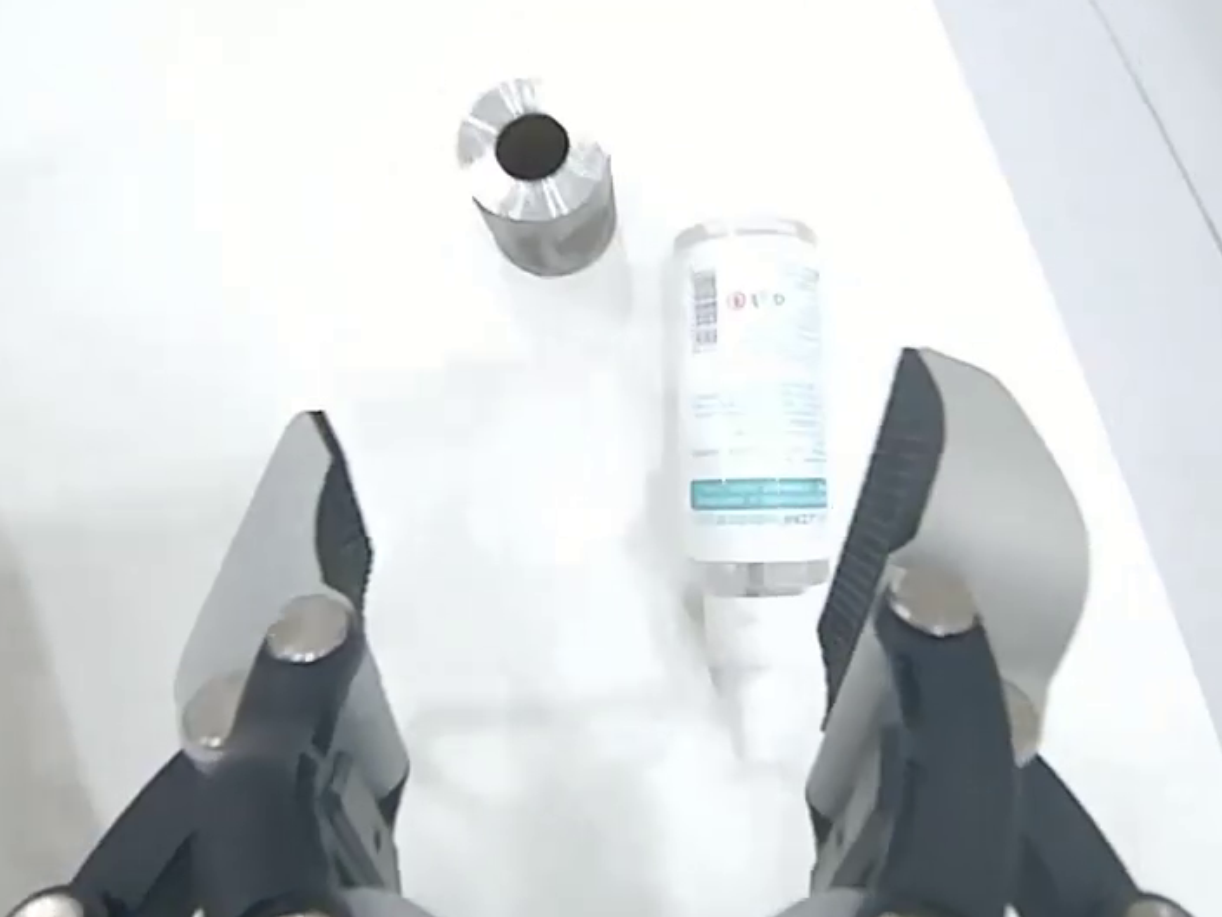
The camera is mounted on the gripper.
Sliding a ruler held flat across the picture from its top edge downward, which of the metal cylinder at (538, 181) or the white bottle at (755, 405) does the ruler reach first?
the metal cylinder

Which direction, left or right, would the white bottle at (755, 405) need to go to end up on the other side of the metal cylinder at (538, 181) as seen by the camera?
left

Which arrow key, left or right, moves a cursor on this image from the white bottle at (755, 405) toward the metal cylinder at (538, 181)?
left

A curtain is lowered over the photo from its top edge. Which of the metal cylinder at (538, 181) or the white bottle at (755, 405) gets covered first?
the metal cylinder

